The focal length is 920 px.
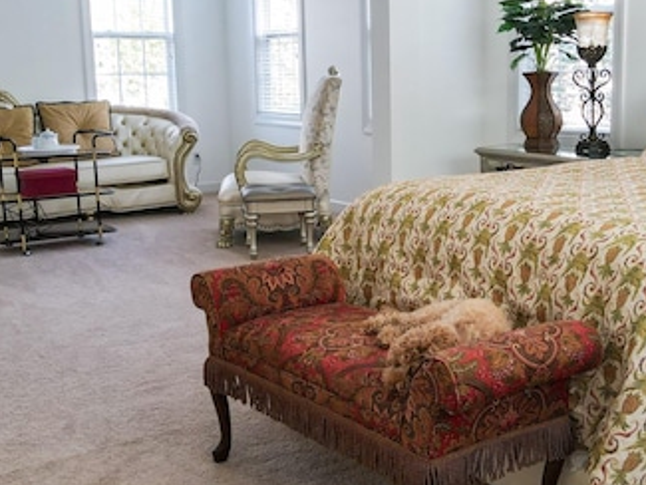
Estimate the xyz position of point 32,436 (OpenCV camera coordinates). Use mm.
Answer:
(-985, 663, 3270)

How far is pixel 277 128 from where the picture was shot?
27.7 ft

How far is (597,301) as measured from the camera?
2299mm

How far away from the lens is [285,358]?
2568mm

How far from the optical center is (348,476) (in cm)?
284

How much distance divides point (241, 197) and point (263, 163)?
2.92 m

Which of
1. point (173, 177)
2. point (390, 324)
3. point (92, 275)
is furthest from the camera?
point (173, 177)

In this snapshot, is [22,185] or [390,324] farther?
[22,185]

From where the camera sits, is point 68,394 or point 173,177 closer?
point 68,394

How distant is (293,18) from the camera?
8.02 metres

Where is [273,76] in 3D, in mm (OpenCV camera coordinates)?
(-439, -1500, 8413)

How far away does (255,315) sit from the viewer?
2.88m

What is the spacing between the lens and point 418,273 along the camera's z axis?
2975mm

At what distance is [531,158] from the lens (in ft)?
16.4

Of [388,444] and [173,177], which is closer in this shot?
[388,444]

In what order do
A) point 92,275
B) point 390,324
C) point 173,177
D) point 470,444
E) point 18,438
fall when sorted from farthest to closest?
point 173,177, point 92,275, point 18,438, point 390,324, point 470,444

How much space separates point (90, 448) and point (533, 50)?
352 centimetres

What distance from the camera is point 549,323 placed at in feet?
7.71

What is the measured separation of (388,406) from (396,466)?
142mm

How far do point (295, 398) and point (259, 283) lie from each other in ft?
1.57

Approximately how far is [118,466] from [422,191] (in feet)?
4.34

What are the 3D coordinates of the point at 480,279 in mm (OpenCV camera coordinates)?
(469, 110, 2721)

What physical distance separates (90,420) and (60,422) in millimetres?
102
